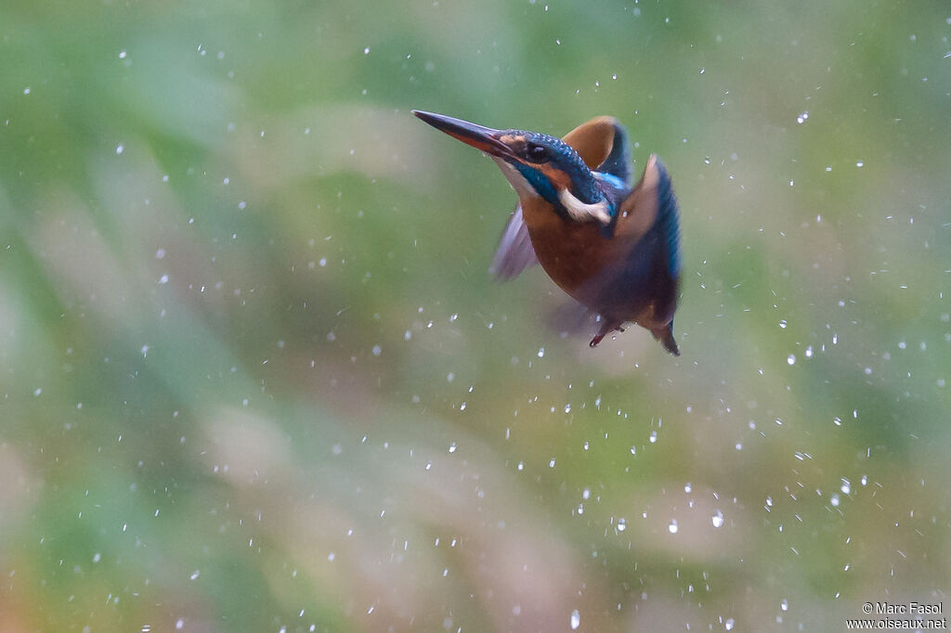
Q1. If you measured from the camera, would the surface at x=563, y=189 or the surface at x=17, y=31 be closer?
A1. the surface at x=563, y=189

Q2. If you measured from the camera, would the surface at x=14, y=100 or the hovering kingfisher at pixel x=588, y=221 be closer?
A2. the hovering kingfisher at pixel x=588, y=221

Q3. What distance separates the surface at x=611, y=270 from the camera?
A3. 52.2 cm

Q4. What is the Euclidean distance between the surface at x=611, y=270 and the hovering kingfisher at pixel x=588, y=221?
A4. 2.2 cm

